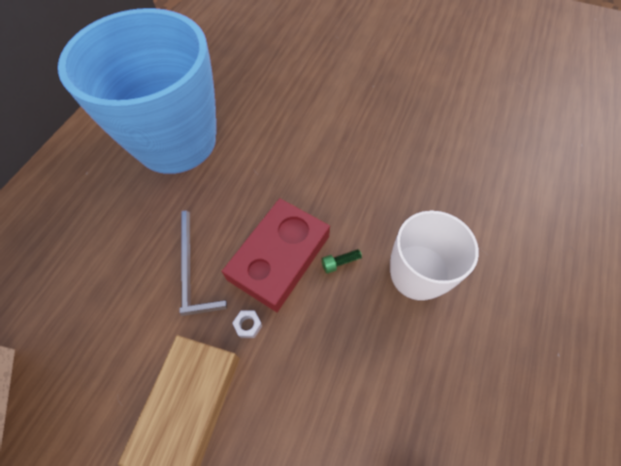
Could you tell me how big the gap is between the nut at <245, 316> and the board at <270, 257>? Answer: roughly 0.009 m
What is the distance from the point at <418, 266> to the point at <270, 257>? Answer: roughly 0.106 m
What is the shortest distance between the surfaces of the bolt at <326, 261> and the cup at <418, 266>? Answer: roughly 0.020 m
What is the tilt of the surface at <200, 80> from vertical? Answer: roughly 3°
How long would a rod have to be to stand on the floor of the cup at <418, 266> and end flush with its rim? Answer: roughly 0.043 m
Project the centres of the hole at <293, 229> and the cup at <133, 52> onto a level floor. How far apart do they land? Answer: roughly 0.145 m
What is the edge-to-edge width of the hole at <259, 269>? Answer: roughly 0.016 m
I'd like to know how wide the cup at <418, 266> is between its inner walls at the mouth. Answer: roughly 0.046 m
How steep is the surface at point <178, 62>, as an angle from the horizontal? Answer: roughly 81°
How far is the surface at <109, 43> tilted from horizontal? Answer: roughly 85°
